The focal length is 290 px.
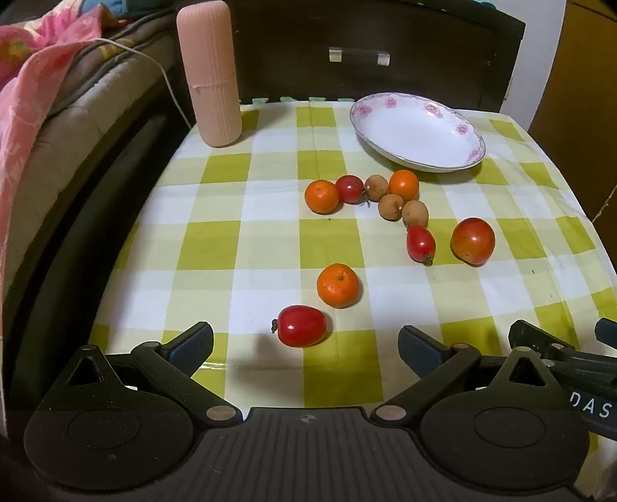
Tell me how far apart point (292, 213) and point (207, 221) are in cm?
8.3

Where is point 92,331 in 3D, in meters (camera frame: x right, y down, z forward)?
(-0.189, 0.061, 0.196)

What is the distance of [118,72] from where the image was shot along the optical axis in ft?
0.716

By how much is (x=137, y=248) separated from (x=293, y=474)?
0.266m

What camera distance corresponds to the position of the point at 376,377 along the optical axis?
18.9cm

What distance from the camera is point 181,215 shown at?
0.271 metres

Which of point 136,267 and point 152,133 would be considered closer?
point 136,267

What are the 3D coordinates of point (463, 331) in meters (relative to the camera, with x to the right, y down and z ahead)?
(0.127, 0.057, 0.207)

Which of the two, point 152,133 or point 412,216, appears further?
point 152,133

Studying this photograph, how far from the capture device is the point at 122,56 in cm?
21.9

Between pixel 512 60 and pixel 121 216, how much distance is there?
1.990ft

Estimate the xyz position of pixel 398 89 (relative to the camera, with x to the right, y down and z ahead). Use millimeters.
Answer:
(145, -275, 387)

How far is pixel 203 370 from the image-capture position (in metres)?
0.188

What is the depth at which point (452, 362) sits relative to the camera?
0.266 ft

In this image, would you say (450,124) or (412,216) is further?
(450,124)

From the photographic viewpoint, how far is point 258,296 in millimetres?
224

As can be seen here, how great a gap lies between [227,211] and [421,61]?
0.369 m

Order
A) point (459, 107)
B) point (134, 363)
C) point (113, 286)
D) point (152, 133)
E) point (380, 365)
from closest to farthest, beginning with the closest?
point (134, 363), point (380, 365), point (113, 286), point (152, 133), point (459, 107)

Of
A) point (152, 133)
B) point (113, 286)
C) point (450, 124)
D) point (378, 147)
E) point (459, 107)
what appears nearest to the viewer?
point (113, 286)

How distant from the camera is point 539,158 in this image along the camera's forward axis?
33.1 cm

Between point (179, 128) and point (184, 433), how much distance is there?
425mm

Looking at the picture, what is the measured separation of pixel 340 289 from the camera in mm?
205

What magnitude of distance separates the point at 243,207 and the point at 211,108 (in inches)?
5.15
